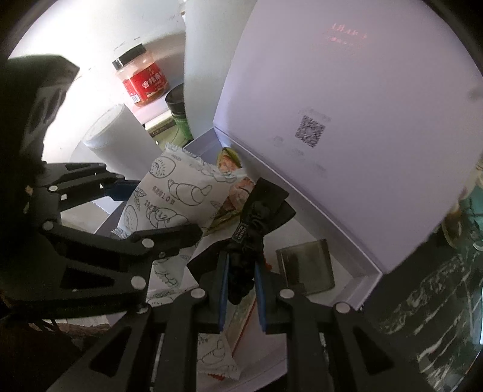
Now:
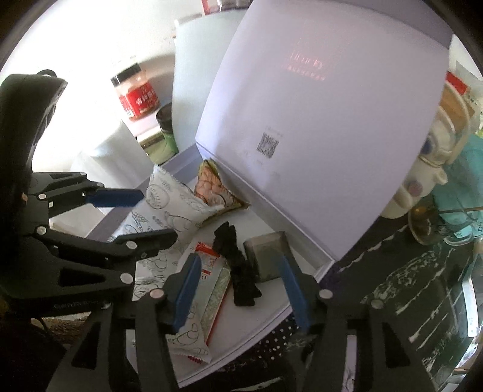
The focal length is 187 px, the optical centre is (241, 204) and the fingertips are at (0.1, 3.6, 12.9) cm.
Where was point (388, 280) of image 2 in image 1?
[421, 286]
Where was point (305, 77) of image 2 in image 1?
[354, 51]
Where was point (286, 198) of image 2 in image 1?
[332, 197]
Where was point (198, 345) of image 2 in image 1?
[226, 362]
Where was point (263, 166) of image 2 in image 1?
[303, 157]
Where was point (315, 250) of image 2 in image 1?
[360, 260]
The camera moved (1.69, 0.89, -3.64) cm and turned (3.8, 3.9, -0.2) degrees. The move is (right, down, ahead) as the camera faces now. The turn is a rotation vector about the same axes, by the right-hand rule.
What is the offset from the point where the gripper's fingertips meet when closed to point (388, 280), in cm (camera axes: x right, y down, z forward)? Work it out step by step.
Same point in image 1: (421, 286)
Lens distortion: too large to triangulate
Depth ≈ 16.9 cm
Right of the camera ≈ 19.2 cm
Down from the camera ≈ 9.9 cm
Offset = (right, down, depth) - fingertips = (19.2, 9.9, 16.9) - (0.1, 3.6, 12.9) = (19.1, 6.3, 4.0) cm
Would closing now pinch that exact spot? no
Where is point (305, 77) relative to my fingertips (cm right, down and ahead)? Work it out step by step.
Same point in image 1: (354, 51)
Lens distortion: too large to triangulate
Depth ≈ 11.7 cm
Right of the camera ≈ 5.2 cm
Down from the camera ≈ -10.2 cm
Offset = (right, down, depth) - fingertips = (5.2, -10.2, 11.7) - (0.1, 3.6, 12.9) = (5.1, -13.8, -1.2) cm
Would closing now pinch that exact spot? no
